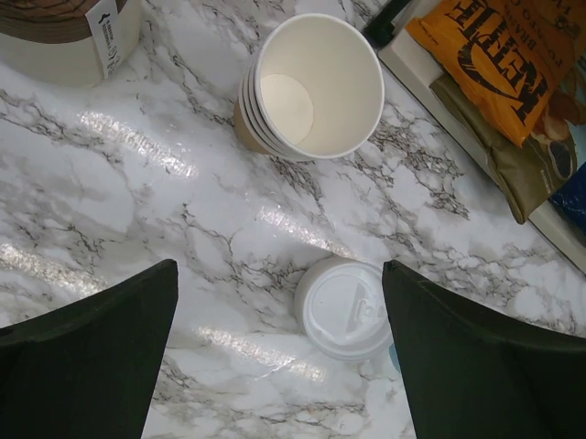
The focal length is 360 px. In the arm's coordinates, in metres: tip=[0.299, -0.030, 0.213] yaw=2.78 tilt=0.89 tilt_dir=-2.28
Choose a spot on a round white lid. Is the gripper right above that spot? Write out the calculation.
Round white lid: at (346, 306)
Where the gripper would land: (206, 232)
Gap right in the image: about 0.119 m
Gap up in the image: about -0.068 m
Image right, in the arm's axes = (cos(yaw), sin(yaw)) = (cos(2.78), sin(2.78)) = (-0.935, 0.354)
Image up, in the arm's axes = (-sin(yaw), cos(yaw)) = (-0.354, -0.935)
Move = gap right * image right + gap up * image up = 0.119 * (-0.935, 0.354) + (-0.068) * (-0.354, -0.935) = (-0.087, 0.106) m
New position = tip + move = (0.299, -0.030) + (-0.087, 0.106) = (0.212, 0.076) m
Length of the move = sqrt((-0.087)^2 + 0.106^2) = 0.137 m
Lined up (within 0.02 m)? 0.137 >= 0.02, so no
